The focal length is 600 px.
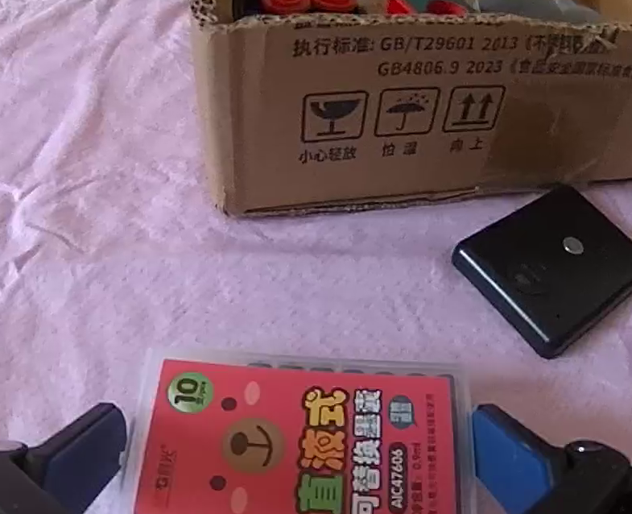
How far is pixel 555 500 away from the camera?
7.7 cm

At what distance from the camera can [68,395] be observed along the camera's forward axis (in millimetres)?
164

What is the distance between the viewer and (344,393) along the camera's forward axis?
0.147m

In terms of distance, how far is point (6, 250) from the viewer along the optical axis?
0.646ft

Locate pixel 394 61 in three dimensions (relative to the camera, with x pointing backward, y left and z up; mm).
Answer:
(-171, -24, 58)

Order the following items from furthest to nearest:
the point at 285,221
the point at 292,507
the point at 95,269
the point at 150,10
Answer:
1. the point at 150,10
2. the point at 285,221
3. the point at 95,269
4. the point at 292,507

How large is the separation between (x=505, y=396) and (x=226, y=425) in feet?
0.283

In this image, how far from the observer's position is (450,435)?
141mm

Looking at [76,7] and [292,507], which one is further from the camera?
[76,7]

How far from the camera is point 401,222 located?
216 millimetres

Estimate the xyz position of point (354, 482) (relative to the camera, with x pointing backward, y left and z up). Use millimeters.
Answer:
(-134, -9, -53)

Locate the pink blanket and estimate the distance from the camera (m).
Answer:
[23, 252], 0.196 m

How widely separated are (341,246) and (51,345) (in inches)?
4.03

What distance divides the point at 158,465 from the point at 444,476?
0.068 metres

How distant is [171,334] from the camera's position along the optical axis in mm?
180

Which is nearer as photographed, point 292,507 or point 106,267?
point 292,507

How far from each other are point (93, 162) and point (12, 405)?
4.21 inches

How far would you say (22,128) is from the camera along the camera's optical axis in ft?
0.795
